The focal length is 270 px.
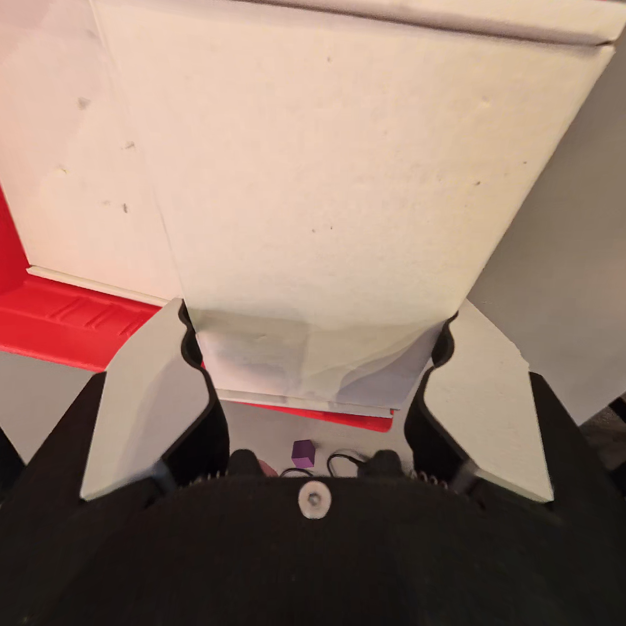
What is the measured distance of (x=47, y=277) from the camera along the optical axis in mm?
185

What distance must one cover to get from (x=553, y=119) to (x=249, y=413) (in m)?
0.37

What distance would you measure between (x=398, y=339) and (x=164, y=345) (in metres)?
0.09

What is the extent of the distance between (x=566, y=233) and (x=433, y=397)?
8.02 inches

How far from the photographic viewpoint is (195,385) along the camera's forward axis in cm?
7.6

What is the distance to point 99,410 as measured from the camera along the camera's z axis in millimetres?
70

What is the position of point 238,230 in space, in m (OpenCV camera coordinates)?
(-0.023, -0.026, 0.085)

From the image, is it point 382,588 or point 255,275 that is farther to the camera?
point 255,275

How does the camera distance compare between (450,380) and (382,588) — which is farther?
(450,380)

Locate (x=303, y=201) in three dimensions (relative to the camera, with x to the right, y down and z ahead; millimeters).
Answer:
(-3, -32, 78)

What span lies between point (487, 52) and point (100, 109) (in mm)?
162

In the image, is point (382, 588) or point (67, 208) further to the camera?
point (67, 208)

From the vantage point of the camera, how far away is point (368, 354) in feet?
0.39

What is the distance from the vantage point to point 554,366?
0.833 ft

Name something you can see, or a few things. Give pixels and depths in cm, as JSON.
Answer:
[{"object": "red bin", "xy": [62, 323], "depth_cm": 17.8}, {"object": "closed white mailer box", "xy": [308, 162], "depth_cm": 7.1}, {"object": "purple cube", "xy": [303, 453], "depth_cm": 36.6}]

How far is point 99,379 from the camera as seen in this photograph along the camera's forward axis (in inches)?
3.08

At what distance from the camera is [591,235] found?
0.19 metres

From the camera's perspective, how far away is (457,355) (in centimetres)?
8.5
